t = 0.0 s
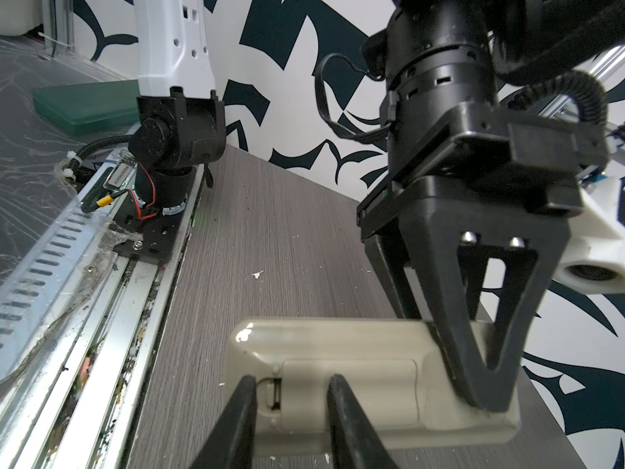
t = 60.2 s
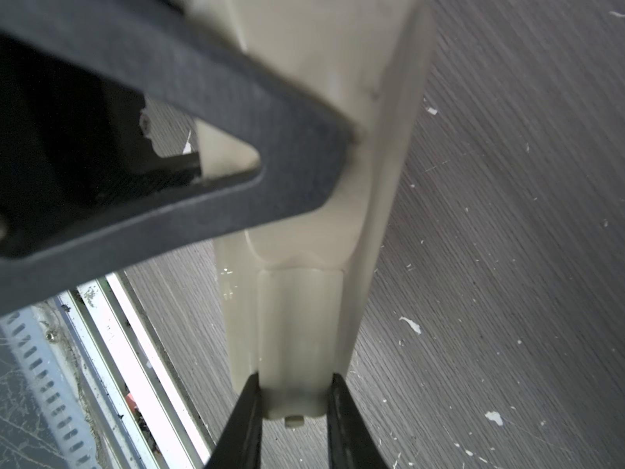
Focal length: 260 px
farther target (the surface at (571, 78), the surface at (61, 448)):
The surface at (61, 448)
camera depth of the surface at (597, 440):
0.17 m
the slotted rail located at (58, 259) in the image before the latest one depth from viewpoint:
0.24 m
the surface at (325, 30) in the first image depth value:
0.54 m
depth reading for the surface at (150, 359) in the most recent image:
0.21 m
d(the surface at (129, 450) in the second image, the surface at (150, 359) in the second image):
0.07 m
